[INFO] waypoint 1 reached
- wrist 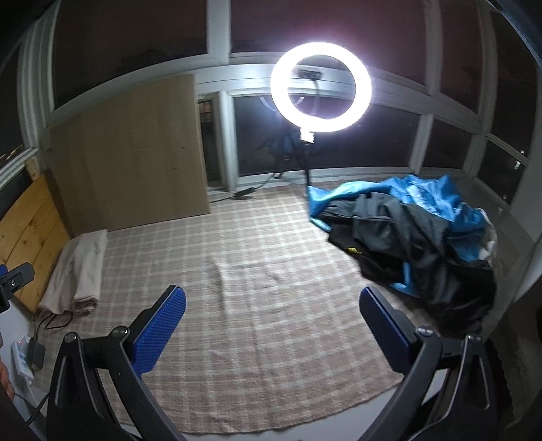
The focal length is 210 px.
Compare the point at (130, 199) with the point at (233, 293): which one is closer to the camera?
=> Of the point at (130, 199) and the point at (233, 293), the lower depth value goes to the point at (233, 293).
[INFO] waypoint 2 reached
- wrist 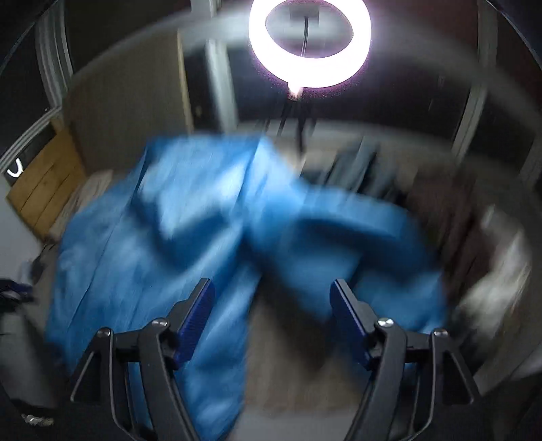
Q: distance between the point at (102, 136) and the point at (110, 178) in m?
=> The point at (102, 136) and the point at (110, 178) are 0.159 m apart.
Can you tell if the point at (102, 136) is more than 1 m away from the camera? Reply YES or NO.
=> NO
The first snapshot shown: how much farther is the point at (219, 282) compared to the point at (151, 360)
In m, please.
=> Along the depth axis, the point at (219, 282) lies beyond the point at (151, 360) by 0.354 m.
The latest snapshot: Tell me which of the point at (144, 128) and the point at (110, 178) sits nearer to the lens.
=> Of the point at (144, 128) and the point at (110, 178), nearest the camera position is the point at (144, 128).
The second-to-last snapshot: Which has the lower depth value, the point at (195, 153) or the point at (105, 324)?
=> Out of the point at (195, 153) and the point at (105, 324), closest to the camera is the point at (105, 324).
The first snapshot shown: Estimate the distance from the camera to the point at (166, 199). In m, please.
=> The distance from the camera to the point at (166, 199) is 0.548 m.
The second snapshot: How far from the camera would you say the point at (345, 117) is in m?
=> Along the camera's viewing axis, the point at (345, 117) is 0.560 m out.
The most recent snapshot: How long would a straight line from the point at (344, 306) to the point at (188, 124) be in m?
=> The real-world distance between the point at (344, 306) and the point at (188, 124) is approximately 0.555 m.
